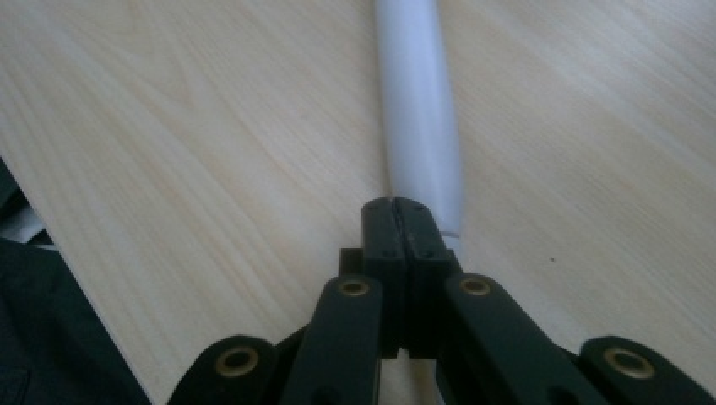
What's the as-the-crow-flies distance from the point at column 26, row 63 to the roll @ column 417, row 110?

15.6 centimetres.

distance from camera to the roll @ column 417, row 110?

13.1 centimetres.

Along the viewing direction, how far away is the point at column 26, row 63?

14.6 centimetres.

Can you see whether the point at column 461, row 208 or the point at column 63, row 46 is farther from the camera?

The point at column 63, row 46.

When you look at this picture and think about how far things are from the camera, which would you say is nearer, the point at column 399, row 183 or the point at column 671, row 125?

The point at column 399, row 183.

